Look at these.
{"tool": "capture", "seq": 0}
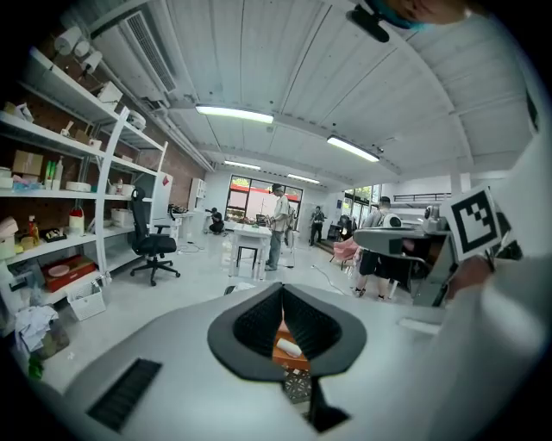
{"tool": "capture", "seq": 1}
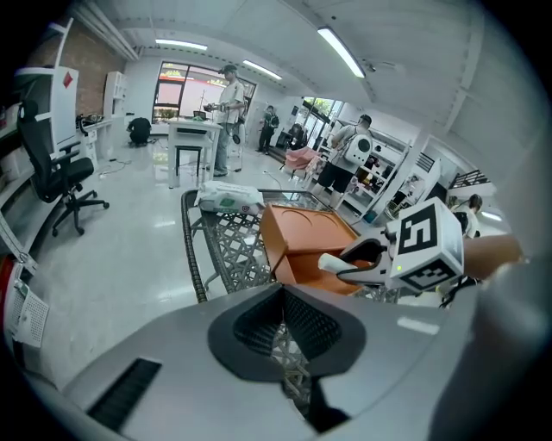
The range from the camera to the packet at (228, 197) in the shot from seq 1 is 1.1 ft.
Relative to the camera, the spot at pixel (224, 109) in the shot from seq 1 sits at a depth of 4.8 ft.
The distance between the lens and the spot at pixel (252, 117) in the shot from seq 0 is 5.4 ft.
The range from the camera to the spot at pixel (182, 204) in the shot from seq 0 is 12.1 ft.
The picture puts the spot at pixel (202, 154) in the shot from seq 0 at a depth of 12.9 ft.
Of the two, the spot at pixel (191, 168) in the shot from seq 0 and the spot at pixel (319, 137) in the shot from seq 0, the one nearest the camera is the spot at pixel (319, 137) in the shot from seq 0.
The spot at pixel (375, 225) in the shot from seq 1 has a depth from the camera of 9.0 ft.
